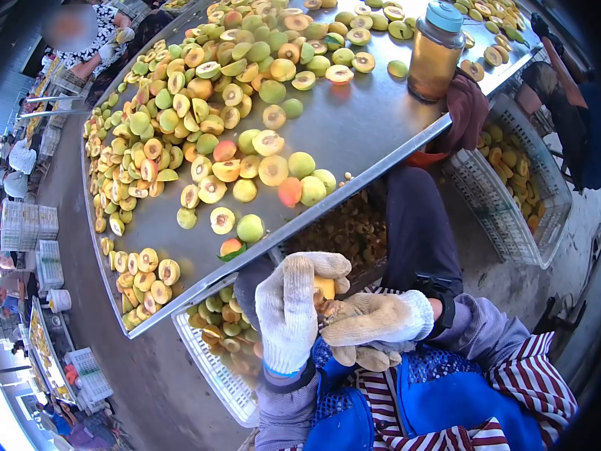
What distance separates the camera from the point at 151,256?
0.526 meters

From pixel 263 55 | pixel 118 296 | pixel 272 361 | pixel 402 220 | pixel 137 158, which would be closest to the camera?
pixel 272 361

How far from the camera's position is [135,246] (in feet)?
1.914

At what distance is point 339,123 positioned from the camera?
0.462 metres

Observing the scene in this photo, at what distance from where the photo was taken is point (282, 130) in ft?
1.637

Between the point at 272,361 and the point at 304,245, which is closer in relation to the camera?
the point at 272,361

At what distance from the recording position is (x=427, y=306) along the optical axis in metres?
0.207

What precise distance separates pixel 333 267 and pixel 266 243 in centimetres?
24.2

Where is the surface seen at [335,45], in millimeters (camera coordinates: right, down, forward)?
(105, -468, 464)

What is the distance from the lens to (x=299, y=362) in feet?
0.675

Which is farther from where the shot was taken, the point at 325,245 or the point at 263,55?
the point at 325,245

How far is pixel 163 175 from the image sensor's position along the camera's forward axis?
51.2cm

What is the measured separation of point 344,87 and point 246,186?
334mm

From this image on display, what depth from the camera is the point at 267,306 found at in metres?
0.192

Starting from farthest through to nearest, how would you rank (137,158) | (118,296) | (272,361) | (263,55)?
(118,296) > (137,158) > (263,55) > (272,361)

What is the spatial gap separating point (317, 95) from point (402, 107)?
0.202m

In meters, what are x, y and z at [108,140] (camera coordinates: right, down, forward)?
(-0.842, -0.385, 0.704)

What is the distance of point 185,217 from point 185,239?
0.245 feet

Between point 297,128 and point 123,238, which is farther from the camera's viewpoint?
point 123,238

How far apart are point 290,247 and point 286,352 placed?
54.7 centimetres

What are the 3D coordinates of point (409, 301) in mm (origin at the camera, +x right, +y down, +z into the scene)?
(117, 80, 216)

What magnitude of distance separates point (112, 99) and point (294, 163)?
3.282ft

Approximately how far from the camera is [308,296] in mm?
184
